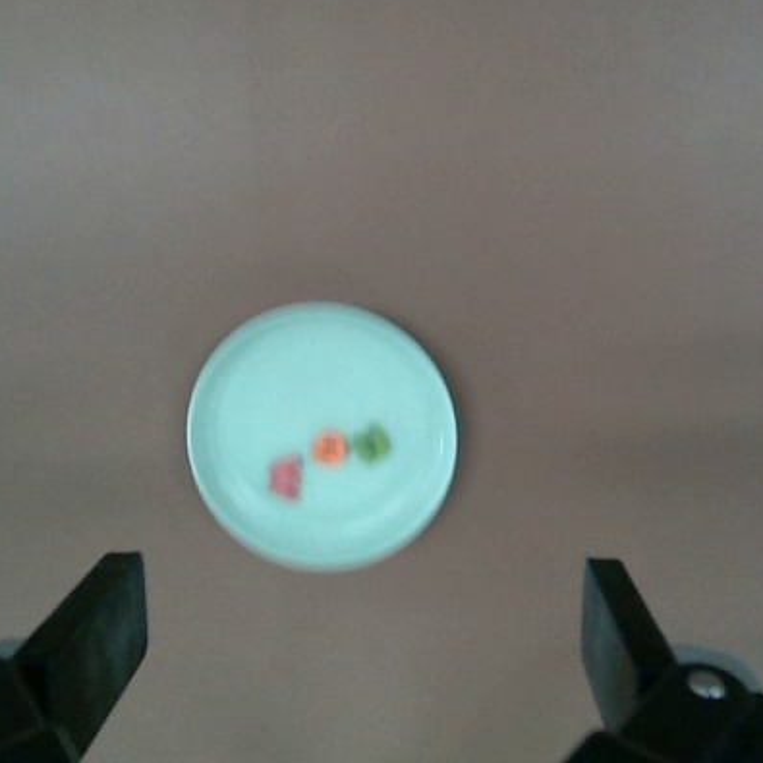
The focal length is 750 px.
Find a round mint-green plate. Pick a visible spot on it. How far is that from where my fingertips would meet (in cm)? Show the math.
Where the fingertips would meet: pixel (370, 574), depth ≈ 16.4 cm
Round mint-green plate: pixel (302, 371), depth ≈ 56.1 cm
Ahead = object depth − fingertip depth = 56.1 − 16.4 = 39.7 cm
Right of the fingertips ≈ -7.7 cm
Down from the fingertips ≈ -0.8 cm
Straight-line distance = √(ahead² + right² + down²) = √(39.7² + (-7.7)² + (-0.8)²) = 40.4 cm
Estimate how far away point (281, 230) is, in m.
0.550
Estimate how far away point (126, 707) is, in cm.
61.5
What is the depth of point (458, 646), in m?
0.595
